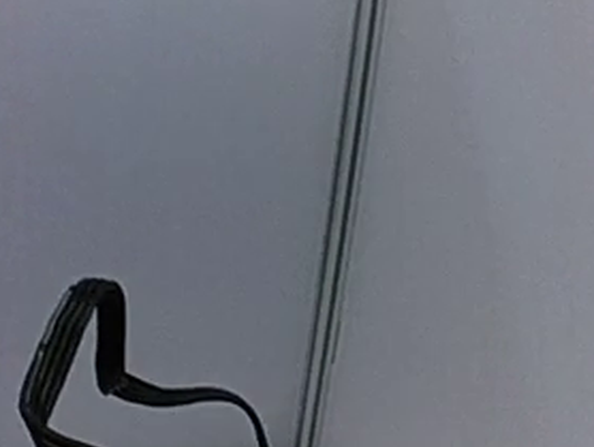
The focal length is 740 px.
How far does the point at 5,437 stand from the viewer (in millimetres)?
931

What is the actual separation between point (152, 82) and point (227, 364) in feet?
1.35

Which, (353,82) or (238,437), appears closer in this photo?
(353,82)

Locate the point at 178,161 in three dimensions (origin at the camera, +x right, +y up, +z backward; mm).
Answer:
(-149, 77, -917)

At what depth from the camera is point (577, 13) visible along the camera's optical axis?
0.60 m

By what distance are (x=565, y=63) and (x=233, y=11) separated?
430 millimetres

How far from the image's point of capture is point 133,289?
0.94 meters

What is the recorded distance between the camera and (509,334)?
69.3 centimetres

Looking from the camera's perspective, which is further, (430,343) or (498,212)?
(430,343)

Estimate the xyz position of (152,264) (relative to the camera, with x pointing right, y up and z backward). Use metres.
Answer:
(-0.187, -0.053, -0.943)

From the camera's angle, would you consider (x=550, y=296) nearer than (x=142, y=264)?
Yes

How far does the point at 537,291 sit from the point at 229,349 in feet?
1.63

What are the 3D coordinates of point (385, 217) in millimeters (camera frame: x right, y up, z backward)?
(111, 8, -922)

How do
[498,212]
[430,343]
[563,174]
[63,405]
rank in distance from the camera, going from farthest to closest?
[63,405] → [430,343] → [498,212] → [563,174]

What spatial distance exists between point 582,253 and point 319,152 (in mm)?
457

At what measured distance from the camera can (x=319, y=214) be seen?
3.342 feet

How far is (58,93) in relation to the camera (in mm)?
832

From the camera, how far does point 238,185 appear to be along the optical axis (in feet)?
3.14

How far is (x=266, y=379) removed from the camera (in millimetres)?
1066

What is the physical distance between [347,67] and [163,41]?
0.25m

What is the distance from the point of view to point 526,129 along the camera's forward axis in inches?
26.55

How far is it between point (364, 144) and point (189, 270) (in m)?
0.29

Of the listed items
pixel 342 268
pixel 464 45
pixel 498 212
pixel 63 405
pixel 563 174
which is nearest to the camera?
pixel 563 174
